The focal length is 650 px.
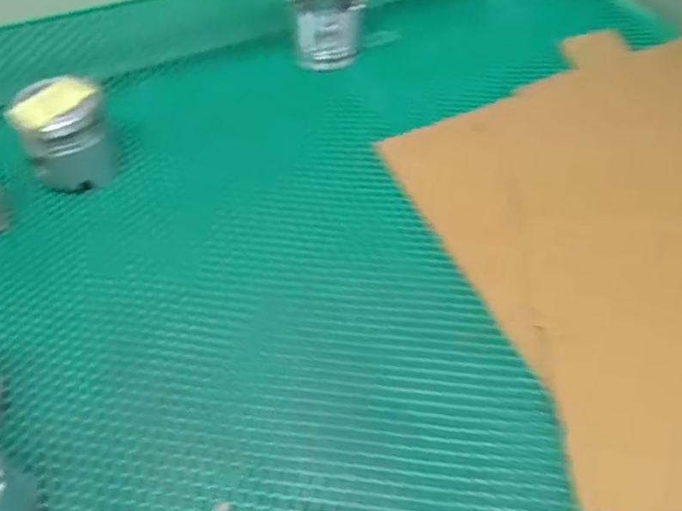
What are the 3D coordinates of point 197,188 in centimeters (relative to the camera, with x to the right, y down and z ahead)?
(-16.0, -7.4, 71.8)

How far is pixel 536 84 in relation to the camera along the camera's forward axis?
86.3cm

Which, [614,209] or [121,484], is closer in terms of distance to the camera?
[121,484]

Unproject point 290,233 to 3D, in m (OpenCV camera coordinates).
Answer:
(-0.054, -0.023, 0.685)

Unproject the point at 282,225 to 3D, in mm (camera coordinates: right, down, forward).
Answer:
(-63, -32, 691)

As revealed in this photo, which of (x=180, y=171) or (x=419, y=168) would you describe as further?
(x=419, y=168)

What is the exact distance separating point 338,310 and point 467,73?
1.410 feet

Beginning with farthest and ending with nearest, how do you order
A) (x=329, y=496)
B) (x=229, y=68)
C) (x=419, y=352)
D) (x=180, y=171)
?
1. (x=229, y=68)
2. (x=180, y=171)
3. (x=419, y=352)
4. (x=329, y=496)

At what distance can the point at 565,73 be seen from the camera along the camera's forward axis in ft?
2.831

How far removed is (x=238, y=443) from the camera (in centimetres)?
53.4

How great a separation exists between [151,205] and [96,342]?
0.562 ft

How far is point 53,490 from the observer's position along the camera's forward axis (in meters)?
0.508

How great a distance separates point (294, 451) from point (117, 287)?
258mm

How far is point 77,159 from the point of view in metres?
0.715

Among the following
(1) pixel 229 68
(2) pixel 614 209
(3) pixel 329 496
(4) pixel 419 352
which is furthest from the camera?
(1) pixel 229 68

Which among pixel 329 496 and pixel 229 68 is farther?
pixel 229 68

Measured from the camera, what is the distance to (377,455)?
20.64 inches

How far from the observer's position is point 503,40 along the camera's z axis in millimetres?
897

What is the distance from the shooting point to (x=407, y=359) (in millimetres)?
583

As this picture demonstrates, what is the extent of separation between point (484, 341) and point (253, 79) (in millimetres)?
488

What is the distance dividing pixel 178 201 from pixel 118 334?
169mm

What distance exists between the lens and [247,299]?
0.629 metres

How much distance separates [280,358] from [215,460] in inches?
4.25
